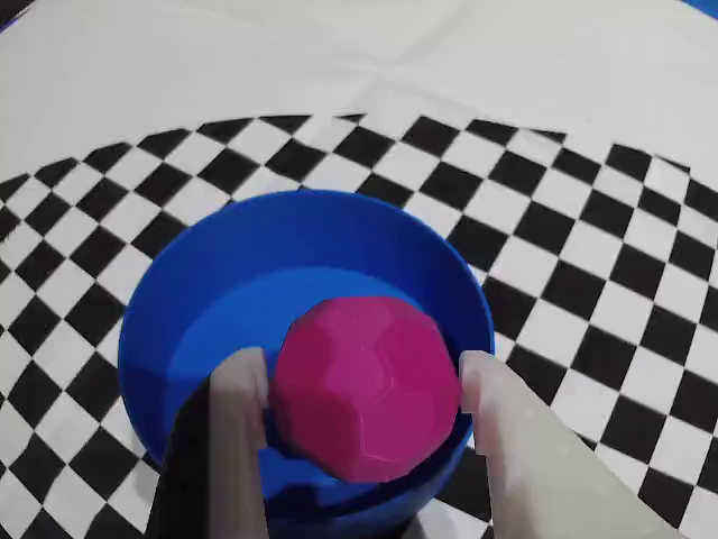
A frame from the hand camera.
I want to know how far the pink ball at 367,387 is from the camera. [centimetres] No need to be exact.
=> 11 cm
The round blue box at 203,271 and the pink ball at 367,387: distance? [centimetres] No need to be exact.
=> 10 cm
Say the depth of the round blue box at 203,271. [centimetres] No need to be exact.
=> 19 cm
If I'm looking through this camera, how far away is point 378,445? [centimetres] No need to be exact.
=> 11 cm
